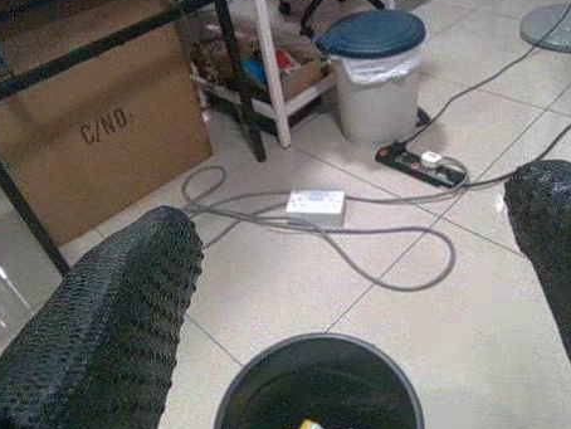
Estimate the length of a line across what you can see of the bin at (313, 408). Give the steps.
True size ≈ 24.3 cm
Edges: (219, 408), (420, 408)
Apparent size = 420 − 219 = 201 px
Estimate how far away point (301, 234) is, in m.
1.179
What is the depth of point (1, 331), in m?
1.074
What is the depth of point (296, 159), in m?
1.396
